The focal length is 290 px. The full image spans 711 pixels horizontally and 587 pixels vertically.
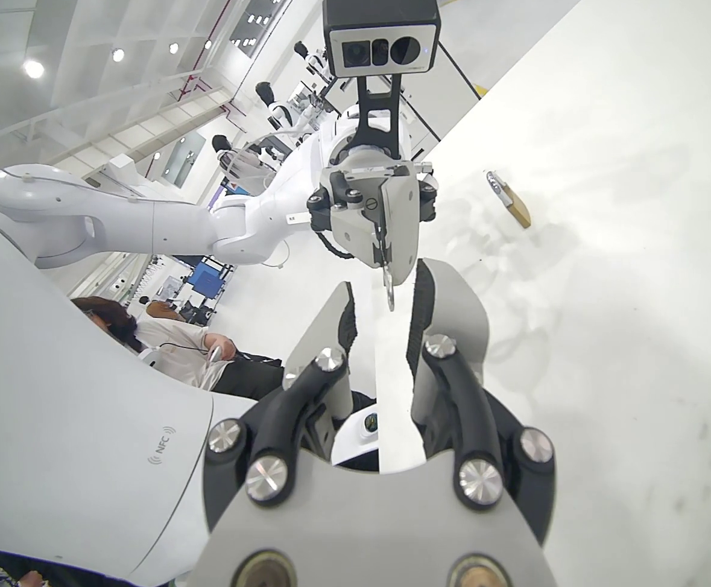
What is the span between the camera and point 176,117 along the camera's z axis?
5049 millimetres

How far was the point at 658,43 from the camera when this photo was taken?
0.798 ft

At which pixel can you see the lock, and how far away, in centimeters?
[511,201], 26.8 centimeters

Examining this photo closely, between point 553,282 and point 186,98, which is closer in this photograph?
point 553,282

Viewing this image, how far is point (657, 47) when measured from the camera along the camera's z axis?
0.244 metres

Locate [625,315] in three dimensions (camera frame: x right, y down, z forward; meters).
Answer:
(0.184, 0.015, 0.180)

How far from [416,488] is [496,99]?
0.596m

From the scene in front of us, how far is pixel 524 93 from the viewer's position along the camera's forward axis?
15.76 inches

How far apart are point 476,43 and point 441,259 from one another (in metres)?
3.728

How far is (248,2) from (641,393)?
22.790ft

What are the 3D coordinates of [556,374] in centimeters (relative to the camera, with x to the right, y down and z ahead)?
(14.7, 5.9, 19.9)

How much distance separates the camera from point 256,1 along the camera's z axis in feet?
14.590

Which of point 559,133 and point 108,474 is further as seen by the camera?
point 559,133

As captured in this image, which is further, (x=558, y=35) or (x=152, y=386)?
(x=558, y=35)

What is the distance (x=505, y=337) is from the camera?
24.7 cm

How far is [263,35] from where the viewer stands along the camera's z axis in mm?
4778

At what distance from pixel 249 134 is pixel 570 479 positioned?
681.0 cm

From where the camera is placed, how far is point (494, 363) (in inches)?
9.64
